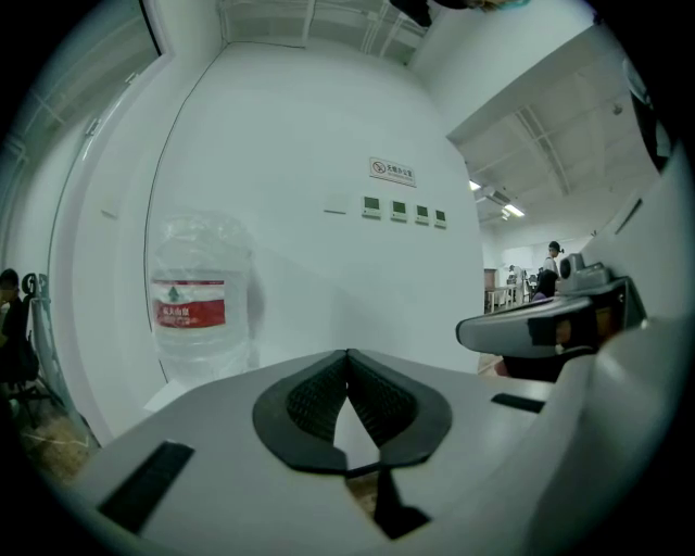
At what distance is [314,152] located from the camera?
0.562 metres

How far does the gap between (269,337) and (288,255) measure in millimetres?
281

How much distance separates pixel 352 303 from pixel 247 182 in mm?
582

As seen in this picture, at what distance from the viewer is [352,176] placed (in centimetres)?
60.3

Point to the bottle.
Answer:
[193,300]

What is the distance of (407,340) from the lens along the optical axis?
64.3 cm

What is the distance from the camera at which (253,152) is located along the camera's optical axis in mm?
493

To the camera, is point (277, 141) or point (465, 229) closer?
point (277, 141)

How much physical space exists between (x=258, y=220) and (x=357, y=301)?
0.447 metres

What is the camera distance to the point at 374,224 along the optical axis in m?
0.621

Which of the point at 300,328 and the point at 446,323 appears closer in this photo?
the point at 300,328

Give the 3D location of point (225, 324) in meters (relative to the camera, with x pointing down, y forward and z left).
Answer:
(0.109, 0.306, 0.267)

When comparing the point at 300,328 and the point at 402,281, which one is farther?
the point at 402,281

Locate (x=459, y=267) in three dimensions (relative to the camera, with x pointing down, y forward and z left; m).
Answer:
(-0.038, 0.751, -0.589)

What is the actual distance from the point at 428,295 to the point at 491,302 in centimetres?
410.2

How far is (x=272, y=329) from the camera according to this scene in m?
0.503

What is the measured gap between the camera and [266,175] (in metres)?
0.509

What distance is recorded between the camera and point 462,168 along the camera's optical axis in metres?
0.828
